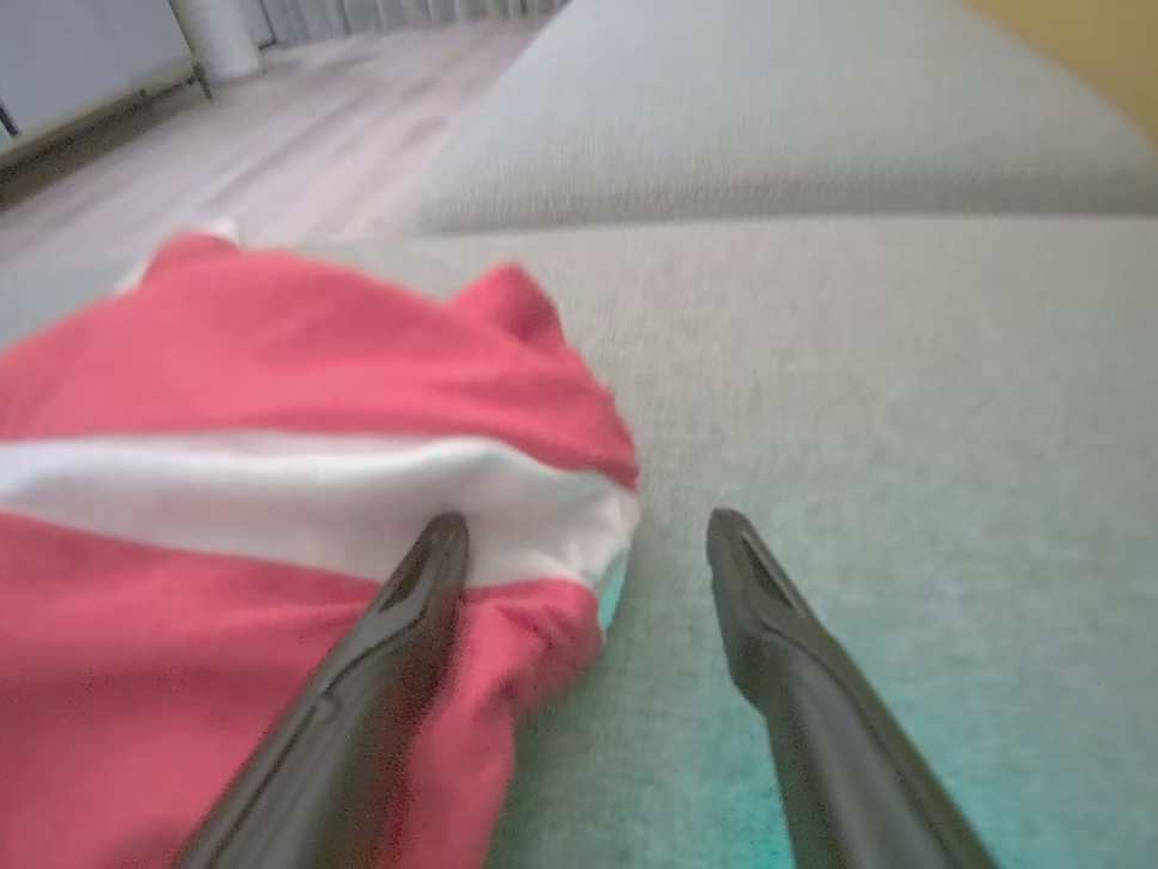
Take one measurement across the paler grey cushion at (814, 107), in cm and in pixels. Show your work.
Physical size: about 48.1 cm
Edge pixels: (471, 117), (1101, 100)
Size in pixels = sqrt((1101 - 471)^2 + (117 - 100)^2) = 630 px
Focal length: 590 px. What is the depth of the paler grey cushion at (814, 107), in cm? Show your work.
Distance from the camera = focal length * physical size / size in pixels = 590 * 48.1 / 630 = 45.0 cm
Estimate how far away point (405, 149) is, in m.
1.609
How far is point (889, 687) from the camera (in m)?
0.106
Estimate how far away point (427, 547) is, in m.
0.096
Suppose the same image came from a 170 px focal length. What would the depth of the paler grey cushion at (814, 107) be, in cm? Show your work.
Distance from the camera = focal length * physical size / size in pixels = 170 * 48.1 / 630 = 13.0 cm
